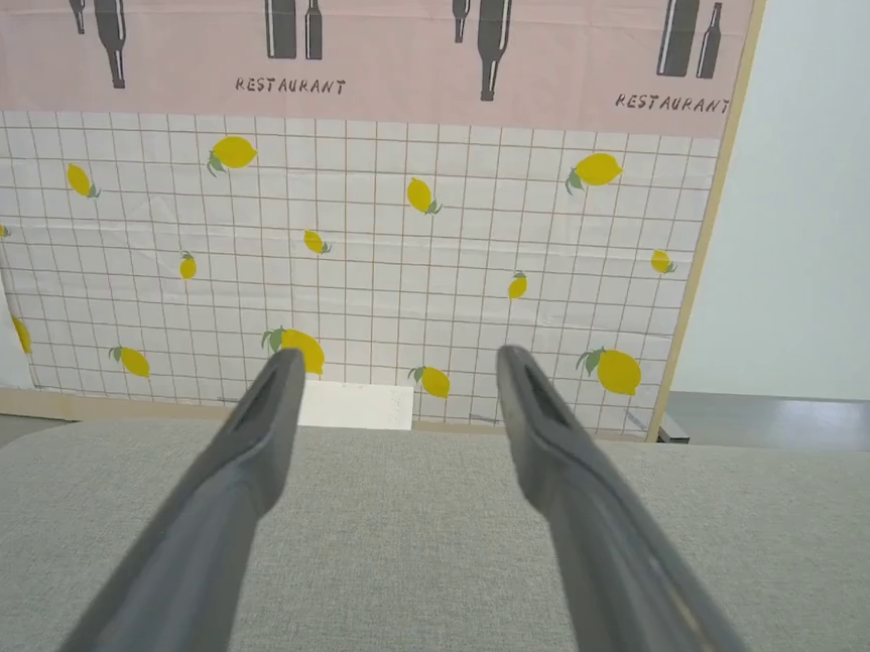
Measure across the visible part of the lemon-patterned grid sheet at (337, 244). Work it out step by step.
Actual size ≈ 45.5 cm
Edges: (329, 379), (345, 121)
Apparent size = √((345 − 329)² + (379 − 121)²) = 258 px
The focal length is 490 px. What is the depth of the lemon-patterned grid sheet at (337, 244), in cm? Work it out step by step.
Distance from the camera = focal length × actual size ÷ apparent size = 490 × 45.5 ÷ 258 = 86.4 cm
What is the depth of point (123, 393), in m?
0.992
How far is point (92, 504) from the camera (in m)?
0.326
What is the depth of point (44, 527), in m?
0.306
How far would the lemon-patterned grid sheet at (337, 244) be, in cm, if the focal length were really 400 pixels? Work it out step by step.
Distance from the camera = focal length × actual size ÷ apparent size = 400 × 45.5 ÷ 258 = 70.5 cm
